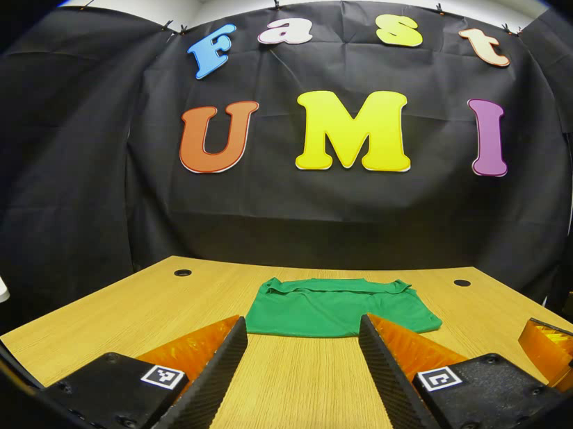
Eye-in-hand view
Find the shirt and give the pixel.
column 343, row 307
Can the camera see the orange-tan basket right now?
No.
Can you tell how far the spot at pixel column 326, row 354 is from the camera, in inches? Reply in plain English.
Somewhere near 10.9 in.
